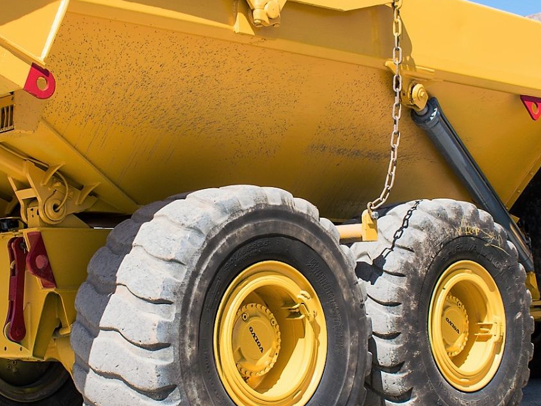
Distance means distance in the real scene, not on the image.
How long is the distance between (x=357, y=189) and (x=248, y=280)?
1.93 metres

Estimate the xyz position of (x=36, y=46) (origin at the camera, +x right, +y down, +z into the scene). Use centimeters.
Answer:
(-96, -64, 396)

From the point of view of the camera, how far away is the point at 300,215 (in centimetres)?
477

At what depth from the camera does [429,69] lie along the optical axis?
574 cm

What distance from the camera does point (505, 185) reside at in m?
7.20

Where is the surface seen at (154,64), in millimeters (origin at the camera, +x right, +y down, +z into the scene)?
(-552, -657, 4603)

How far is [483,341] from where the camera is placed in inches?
230

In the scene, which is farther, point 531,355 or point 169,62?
point 531,355

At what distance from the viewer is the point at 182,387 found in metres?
4.11

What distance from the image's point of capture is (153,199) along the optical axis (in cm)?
545

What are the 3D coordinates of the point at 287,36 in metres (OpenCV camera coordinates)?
(0.09, -0.85, 4.93)

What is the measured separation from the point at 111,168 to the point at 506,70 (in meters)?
2.75

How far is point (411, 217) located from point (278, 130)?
0.88 metres

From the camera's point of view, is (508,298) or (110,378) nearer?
(110,378)

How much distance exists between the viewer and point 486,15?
6168 millimetres

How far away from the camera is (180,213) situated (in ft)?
14.3

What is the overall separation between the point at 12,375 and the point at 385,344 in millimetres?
2301

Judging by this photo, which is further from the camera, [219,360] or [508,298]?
[508,298]

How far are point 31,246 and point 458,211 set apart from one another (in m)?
2.42

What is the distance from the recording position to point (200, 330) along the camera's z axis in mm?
4281

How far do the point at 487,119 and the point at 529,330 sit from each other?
1441mm
